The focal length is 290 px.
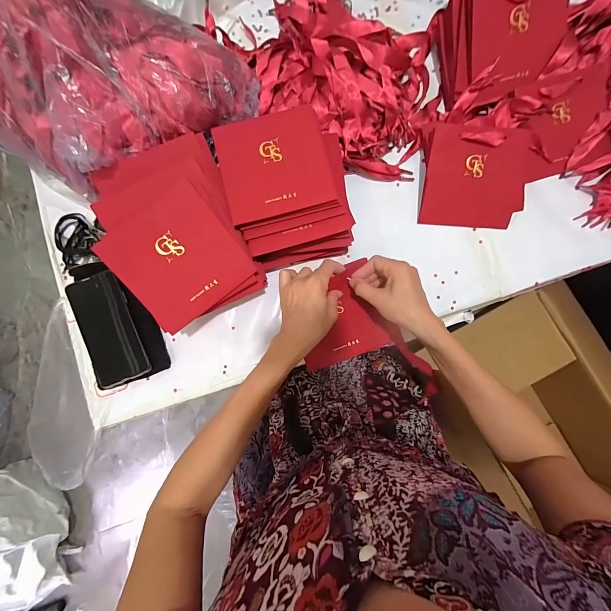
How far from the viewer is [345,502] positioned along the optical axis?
24.4 cm

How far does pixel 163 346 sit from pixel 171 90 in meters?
0.35

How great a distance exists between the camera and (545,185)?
1.511 ft

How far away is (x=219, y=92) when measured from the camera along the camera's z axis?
14.83 inches

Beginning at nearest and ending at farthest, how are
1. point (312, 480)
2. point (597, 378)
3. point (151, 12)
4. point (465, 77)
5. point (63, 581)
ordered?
1. point (312, 480)
2. point (151, 12)
3. point (465, 77)
4. point (597, 378)
5. point (63, 581)

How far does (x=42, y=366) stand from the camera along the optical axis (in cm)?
48.0

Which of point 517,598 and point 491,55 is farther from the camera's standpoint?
point 491,55

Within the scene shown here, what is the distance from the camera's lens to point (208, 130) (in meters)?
0.39

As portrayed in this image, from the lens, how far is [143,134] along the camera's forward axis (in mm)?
366

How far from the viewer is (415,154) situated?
0.48 m

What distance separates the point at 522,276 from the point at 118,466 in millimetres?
1562

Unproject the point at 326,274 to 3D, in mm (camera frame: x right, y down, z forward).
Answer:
(26, -39, 372)

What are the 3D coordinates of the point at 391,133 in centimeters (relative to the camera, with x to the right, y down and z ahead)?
(13.5, -26.8, 45.7)

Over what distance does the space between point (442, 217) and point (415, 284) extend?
15.8 centimetres

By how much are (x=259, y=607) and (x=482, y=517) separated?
16.6cm

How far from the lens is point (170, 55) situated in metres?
0.35

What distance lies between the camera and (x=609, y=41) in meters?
0.43

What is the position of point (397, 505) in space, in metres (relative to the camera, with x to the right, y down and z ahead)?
(0.073, 0.160, 0.233)

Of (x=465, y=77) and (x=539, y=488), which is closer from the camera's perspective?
(x=539, y=488)

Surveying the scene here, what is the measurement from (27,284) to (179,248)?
4.969 feet

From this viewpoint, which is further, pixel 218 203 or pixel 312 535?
pixel 218 203

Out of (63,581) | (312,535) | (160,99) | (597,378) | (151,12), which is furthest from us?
(63,581)

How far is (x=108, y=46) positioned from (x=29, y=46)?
2.92 inches
